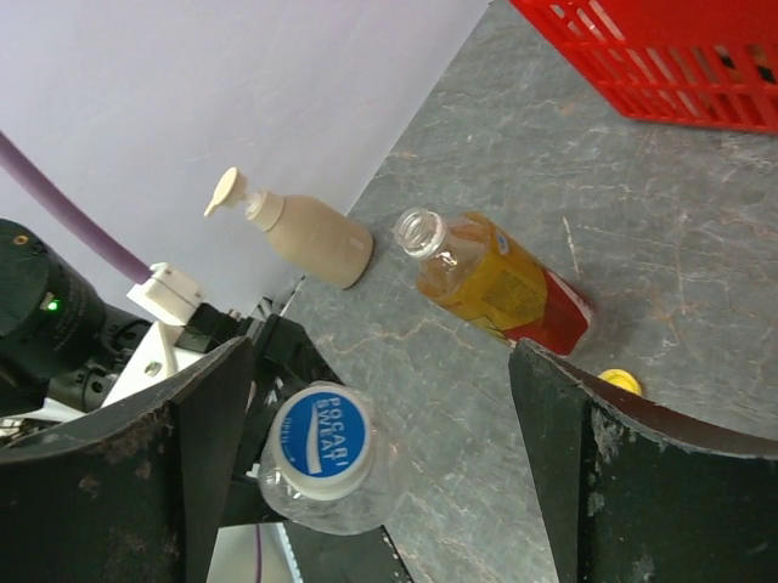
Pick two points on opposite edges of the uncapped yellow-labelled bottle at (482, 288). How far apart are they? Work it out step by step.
Real size ~ 6.3 cm
Endpoints: (461, 318), (516, 242)
Size in the image = sqrt((516 - 461)**2 + (318 - 242)**2) = 94 px
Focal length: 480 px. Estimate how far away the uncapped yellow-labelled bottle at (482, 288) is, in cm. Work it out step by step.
Depth = focal length * real size / size in the image = 480 * 6.3 / 94 = 32.2 cm
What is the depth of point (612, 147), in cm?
43.5
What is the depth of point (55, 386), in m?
0.222
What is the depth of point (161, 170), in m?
0.659
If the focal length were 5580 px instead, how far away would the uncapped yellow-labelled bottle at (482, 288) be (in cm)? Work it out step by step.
Depth = focal length * real size / size in the image = 5580 * 6.3 / 94 = 374.0 cm
